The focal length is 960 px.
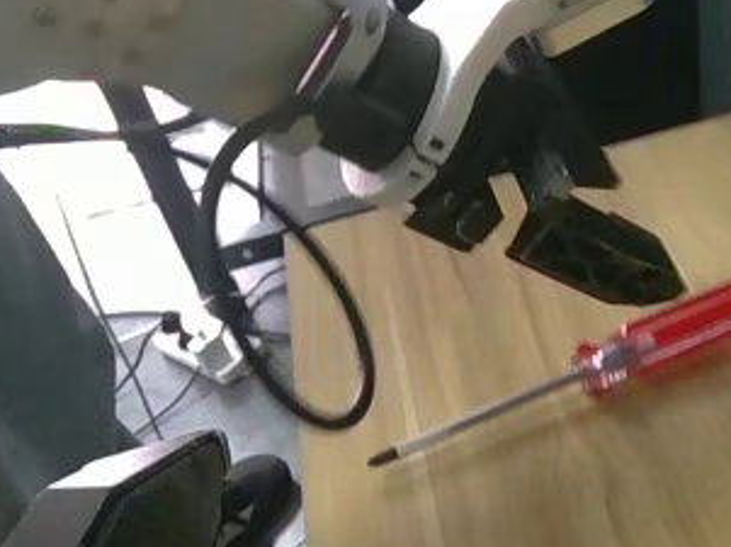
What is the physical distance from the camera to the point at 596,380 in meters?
0.387

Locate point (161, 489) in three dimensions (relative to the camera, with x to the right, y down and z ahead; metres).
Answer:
(-0.018, 0.020, 0.087)

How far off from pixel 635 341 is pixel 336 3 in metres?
0.190

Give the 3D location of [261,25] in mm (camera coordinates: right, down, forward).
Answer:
(-27, -66, 271)

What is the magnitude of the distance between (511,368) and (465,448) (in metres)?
0.049

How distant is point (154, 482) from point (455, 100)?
219 mm

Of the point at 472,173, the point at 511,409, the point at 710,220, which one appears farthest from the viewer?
the point at 710,220

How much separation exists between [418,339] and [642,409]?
118mm

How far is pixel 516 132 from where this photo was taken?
0.315 metres

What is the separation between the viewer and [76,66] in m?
0.265

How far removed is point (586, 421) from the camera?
1.254 ft

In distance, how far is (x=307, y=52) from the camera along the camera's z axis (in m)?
0.280

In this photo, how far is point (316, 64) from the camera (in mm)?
280

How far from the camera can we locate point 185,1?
259 millimetres

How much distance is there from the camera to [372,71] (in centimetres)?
28.6

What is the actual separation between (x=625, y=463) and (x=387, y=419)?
108 millimetres

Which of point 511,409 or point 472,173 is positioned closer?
point 472,173

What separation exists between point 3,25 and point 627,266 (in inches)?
7.95

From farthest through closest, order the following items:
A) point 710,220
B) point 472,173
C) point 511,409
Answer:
point 710,220
point 511,409
point 472,173

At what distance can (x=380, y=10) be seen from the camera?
28.8 centimetres

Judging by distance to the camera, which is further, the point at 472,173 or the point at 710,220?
the point at 710,220

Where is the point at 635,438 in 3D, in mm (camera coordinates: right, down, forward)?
(107, 65, 368)
